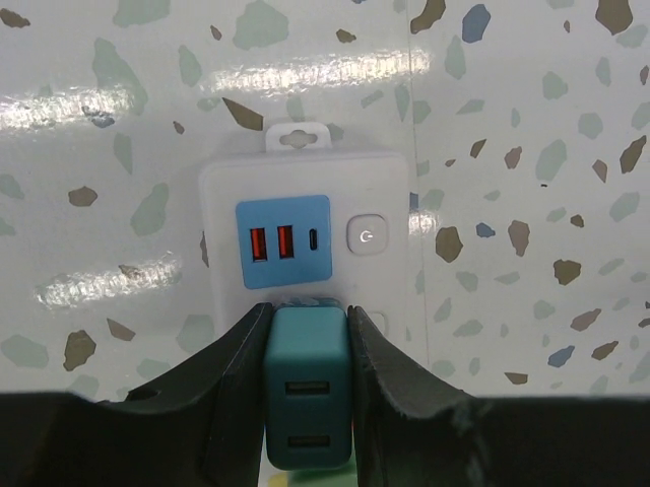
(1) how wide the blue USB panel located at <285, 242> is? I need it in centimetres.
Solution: 3.2 centimetres
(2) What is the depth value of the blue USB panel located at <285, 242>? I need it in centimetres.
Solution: 14.3 centimetres
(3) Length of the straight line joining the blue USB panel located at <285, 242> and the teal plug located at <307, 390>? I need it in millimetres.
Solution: 54 millimetres
